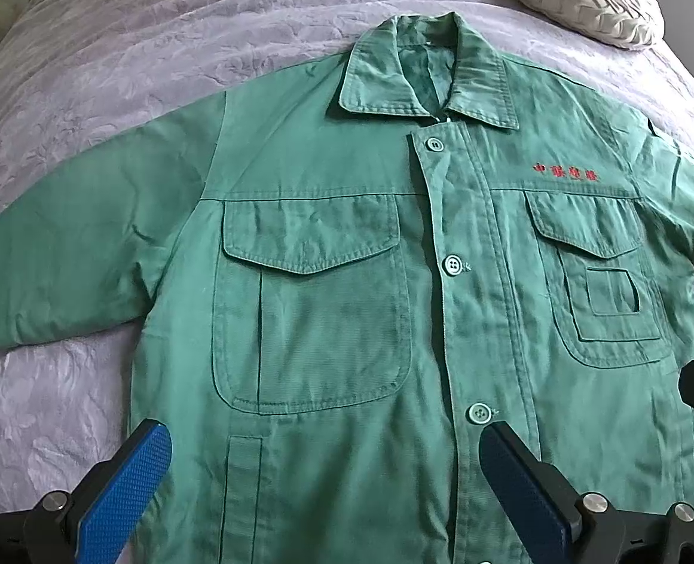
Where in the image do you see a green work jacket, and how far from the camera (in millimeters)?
(349,339), 240 millimeters

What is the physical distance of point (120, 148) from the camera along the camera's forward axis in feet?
1.014

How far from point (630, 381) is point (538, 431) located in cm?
9.8

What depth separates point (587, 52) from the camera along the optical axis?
1.328 ft

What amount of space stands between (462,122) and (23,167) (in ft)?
1.693

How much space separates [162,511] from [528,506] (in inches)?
8.68

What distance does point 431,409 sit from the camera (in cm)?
21.6

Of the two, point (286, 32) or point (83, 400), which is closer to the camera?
point (83, 400)

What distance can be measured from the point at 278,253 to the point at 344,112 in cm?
15.3

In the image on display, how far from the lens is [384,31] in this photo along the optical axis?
34.9 cm

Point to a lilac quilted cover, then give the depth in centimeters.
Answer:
(79, 87), 38.4 centimeters

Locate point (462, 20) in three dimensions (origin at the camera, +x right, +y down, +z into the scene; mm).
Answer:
(137, -304, 333)

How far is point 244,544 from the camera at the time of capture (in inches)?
7.25

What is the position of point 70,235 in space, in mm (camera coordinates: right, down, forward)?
(-254, -49, 272)

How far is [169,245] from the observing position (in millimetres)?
258

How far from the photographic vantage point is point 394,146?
0.303m

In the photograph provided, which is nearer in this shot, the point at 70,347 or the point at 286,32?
the point at 70,347

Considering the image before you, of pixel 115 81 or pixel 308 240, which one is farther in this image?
pixel 115 81

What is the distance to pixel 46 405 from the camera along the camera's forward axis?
0.223 meters
